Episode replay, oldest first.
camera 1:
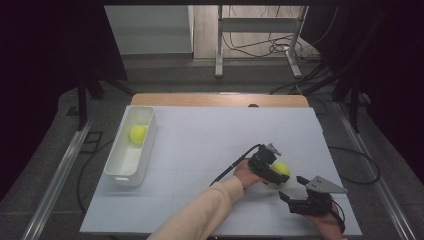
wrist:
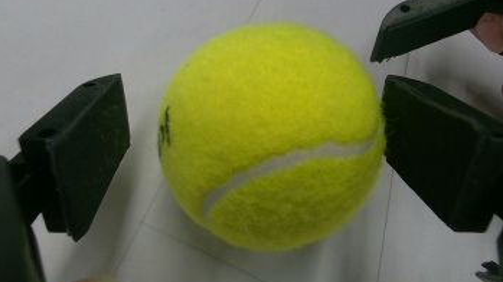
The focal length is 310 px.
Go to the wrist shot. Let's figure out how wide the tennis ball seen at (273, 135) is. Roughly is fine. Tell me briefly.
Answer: The tennis ball seen at (273, 135) has a width of 0.05 meters.
